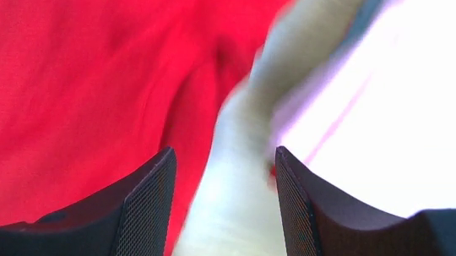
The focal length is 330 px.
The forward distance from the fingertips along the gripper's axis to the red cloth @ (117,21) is 0.115 meters.
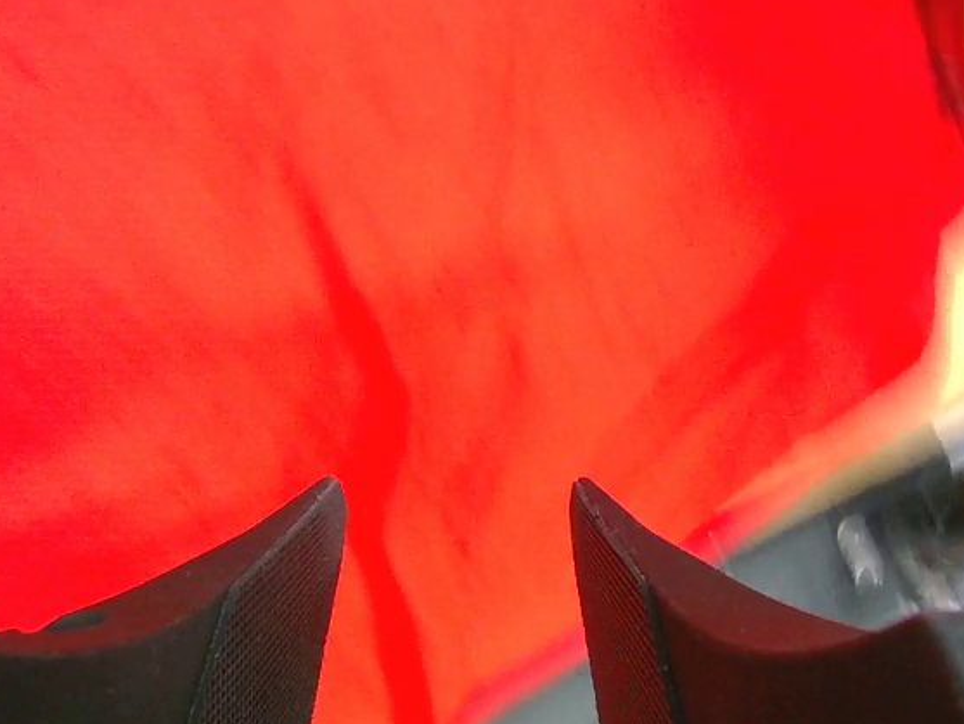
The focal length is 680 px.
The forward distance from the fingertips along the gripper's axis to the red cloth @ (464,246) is 0.180 meters.
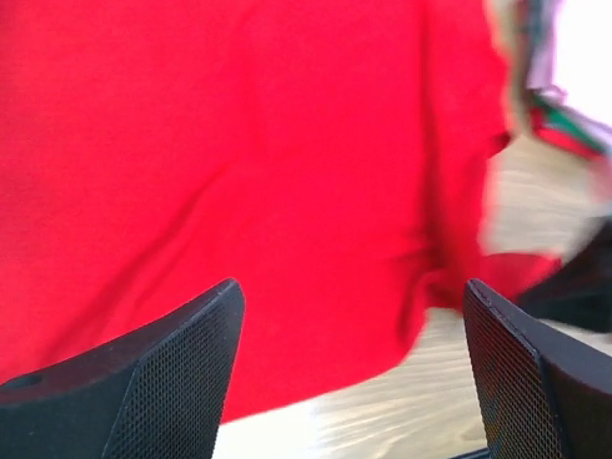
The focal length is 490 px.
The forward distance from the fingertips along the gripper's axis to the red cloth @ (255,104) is 0.251 meters.
